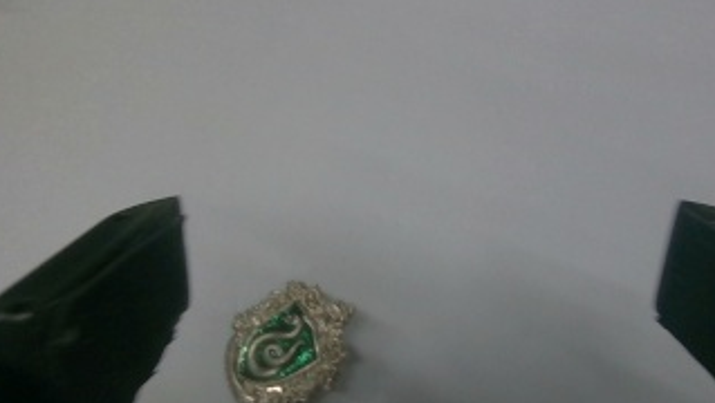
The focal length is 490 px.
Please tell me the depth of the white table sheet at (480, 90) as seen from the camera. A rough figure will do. About 21 cm.
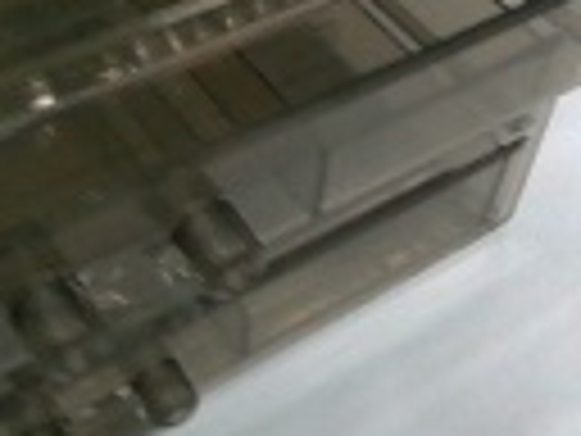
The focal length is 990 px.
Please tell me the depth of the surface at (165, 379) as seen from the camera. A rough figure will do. About 20 cm.
